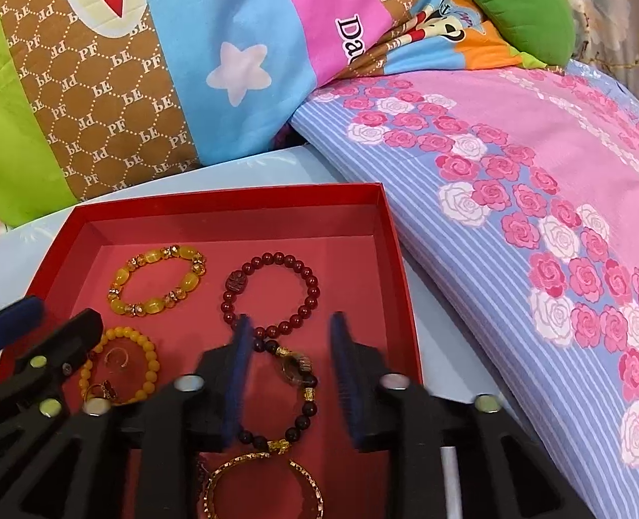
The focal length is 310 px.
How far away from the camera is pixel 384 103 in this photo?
278 millimetres

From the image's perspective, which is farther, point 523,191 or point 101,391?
point 523,191

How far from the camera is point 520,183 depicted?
19.9 cm

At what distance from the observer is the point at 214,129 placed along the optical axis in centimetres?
26.1

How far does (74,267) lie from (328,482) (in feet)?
0.77

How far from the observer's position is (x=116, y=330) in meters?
0.17

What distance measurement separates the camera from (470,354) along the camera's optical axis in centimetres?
16.5

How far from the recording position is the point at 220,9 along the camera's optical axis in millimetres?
192

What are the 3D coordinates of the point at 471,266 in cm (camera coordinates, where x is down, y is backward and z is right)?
(0.5, -16.2, 8.6)

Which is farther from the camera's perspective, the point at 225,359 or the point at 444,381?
the point at 444,381

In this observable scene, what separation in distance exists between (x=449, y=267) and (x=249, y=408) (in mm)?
136

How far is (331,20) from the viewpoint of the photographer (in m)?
0.25

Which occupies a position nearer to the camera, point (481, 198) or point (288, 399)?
point (288, 399)

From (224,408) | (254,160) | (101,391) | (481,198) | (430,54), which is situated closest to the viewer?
(224,408)

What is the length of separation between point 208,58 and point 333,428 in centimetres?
28.6

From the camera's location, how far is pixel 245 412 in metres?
0.15

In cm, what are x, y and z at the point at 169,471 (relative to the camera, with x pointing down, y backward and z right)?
(4.3, -4.6, -2.8)

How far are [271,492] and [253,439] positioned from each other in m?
0.03

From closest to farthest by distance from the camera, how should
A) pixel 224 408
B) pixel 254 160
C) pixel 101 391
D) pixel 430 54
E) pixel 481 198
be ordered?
1. pixel 224 408
2. pixel 101 391
3. pixel 481 198
4. pixel 254 160
5. pixel 430 54

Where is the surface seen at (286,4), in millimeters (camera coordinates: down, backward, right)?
(-240, -222, -25)

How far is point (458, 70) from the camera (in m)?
0.34

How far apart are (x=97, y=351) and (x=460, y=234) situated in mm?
247

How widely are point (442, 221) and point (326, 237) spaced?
0.08 meters
